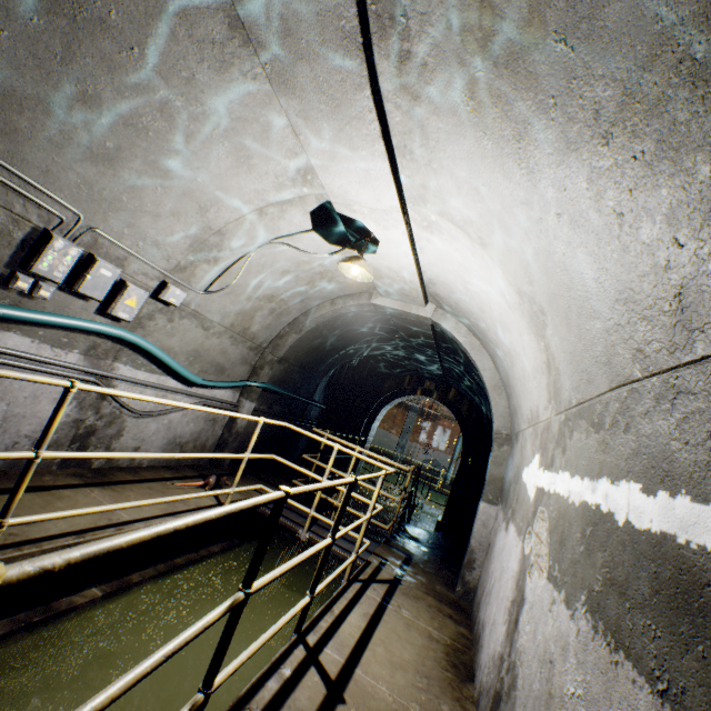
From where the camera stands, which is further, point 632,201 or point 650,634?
point 632,201

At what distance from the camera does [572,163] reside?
5.25 ft

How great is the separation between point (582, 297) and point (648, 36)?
3.54 feet

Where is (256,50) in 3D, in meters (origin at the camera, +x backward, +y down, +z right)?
(-2.39, -2.05, -0.67)

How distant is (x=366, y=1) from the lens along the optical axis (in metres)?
1.97

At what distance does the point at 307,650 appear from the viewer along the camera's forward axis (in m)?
2.62

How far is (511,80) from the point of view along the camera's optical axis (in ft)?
5.58

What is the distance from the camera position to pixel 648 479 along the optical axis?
121cm

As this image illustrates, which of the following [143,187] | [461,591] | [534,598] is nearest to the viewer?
[534,598]

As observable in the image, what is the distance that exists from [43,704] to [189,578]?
1855 mm

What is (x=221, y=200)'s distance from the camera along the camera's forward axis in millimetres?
3857

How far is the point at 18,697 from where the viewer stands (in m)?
2.54

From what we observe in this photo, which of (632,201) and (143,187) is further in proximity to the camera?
(143,187)

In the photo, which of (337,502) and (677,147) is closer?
(677,147)

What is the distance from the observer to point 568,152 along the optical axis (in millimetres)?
1600

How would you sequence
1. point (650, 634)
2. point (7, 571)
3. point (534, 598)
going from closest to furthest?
point (7, 571), point (650, 634), point (534, 598)

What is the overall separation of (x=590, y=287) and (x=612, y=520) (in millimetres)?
1056

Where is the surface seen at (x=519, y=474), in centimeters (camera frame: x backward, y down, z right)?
(-375, 126, 173)

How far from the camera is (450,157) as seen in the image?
2.57 metres

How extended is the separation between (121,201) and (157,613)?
4248 millimetres

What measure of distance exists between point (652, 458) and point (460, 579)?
4399mm

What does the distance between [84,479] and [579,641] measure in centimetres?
463

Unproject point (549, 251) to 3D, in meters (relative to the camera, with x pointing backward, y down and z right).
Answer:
(-2.13, -0.62, 1.16)
